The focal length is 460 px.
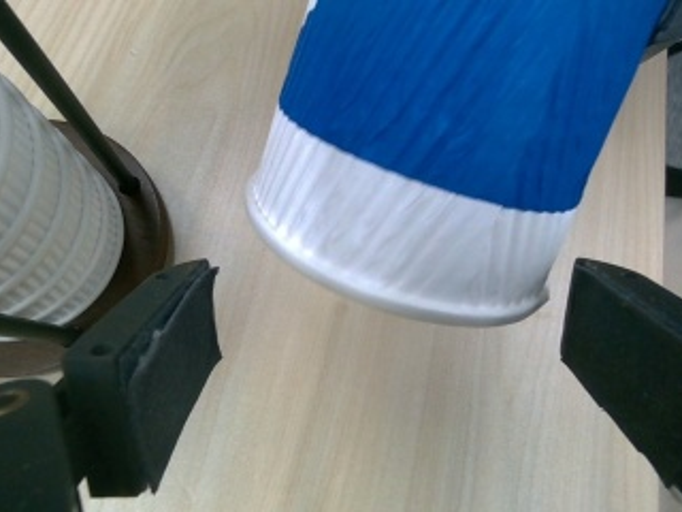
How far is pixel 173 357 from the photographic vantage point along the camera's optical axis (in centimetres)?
7.6

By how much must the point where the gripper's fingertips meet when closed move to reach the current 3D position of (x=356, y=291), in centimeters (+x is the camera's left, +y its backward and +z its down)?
(0.8, 3.1, -0.1)

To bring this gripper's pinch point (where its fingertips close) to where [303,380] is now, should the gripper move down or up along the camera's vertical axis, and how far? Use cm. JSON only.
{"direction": "down", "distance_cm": 4.4}

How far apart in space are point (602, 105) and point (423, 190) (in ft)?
0.109

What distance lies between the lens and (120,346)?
6.4 centimetres

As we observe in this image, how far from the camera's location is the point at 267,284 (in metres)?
0.201

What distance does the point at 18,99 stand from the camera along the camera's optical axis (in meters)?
0.126

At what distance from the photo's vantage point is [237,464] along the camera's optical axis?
0.590 ft

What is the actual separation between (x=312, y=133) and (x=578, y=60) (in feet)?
0.143

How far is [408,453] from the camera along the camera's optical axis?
18.8cm

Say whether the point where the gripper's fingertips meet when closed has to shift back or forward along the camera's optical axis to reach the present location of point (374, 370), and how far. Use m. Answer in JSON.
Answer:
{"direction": "forward", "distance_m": 0.082}

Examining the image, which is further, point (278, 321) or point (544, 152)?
point (278, 321)

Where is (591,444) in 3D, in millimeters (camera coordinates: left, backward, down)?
(-108, -197, 81)

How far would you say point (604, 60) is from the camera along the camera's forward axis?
72mm

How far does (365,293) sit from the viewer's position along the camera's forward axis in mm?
82

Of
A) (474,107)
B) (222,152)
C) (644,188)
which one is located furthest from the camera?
(644,188)

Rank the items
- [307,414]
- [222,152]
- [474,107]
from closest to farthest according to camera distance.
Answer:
[474,107]
[307,414]
[222,152]

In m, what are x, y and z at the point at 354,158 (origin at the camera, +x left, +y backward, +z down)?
(-0.002, -0.077, -0.016)

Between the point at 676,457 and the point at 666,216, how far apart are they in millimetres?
325

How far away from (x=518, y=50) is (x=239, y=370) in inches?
6.27

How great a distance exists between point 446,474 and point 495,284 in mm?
135

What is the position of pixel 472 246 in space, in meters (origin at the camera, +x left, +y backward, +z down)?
(-0.022, -0.078, -0.002)

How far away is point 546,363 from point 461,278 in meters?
0.150

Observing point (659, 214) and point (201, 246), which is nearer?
point (201, 246)

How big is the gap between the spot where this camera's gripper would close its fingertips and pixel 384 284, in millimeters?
32

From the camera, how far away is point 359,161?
7.7cm

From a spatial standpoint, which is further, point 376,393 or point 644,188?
point 644,188
